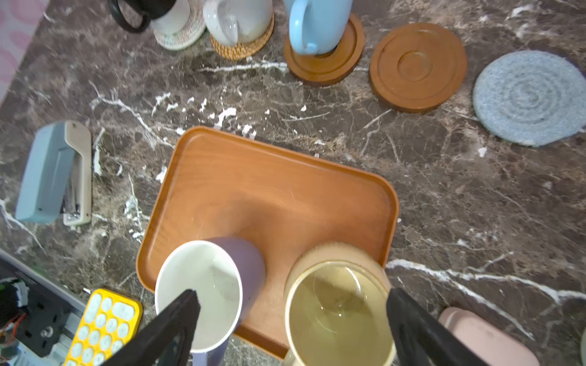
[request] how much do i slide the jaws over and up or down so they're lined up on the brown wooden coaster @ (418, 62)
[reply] right 16.2 centimeters / up 9.8 centimeters
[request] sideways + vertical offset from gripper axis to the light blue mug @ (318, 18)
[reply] right 3.2 centimeters / up 13.6 centimeters
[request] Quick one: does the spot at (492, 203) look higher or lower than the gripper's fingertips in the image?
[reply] higher
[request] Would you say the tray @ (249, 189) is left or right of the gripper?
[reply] left
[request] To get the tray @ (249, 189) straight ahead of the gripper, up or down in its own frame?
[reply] down
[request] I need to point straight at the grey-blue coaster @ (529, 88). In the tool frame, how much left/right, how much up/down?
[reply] right 27.0 centimeters / up 7.3 centimeters
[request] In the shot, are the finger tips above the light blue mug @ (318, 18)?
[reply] no
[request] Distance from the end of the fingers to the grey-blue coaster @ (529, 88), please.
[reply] 33.5 centimeters
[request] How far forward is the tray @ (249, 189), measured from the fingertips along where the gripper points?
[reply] 18.4 centimeters
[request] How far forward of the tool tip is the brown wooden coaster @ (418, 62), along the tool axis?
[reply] 22.9 centimeters
